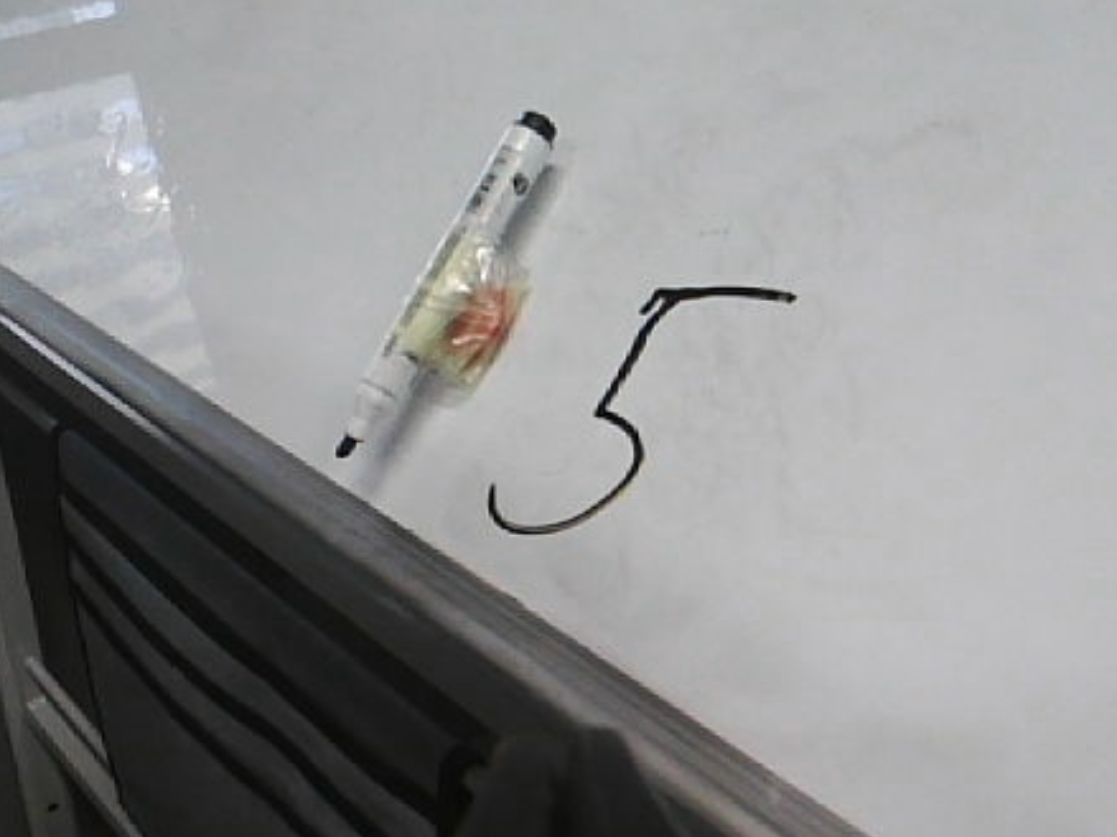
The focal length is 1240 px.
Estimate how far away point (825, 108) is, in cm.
37.0
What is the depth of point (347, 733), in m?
0.520
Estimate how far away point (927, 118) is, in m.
0.348
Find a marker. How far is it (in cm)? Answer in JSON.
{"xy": [520, 156], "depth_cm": 41.0}
